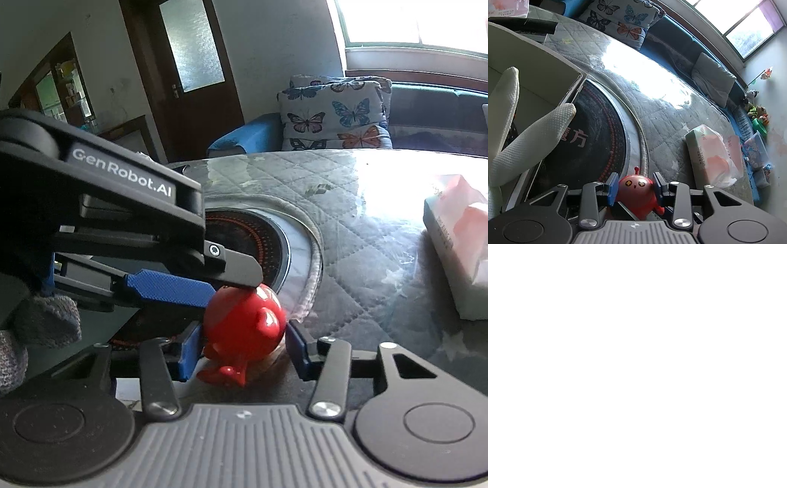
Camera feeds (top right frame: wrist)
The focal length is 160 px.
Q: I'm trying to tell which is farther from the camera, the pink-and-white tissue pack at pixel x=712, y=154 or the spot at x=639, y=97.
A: spot at x=639, y=97
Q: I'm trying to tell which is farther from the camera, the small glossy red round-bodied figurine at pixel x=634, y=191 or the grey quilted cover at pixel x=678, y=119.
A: grey quilted cover
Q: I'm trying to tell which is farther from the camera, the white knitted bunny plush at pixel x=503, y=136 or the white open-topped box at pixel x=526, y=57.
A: white open-topped box
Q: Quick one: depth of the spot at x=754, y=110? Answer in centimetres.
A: 177.9
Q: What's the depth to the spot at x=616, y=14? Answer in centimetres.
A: 114.7
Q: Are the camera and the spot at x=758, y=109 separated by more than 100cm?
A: yes
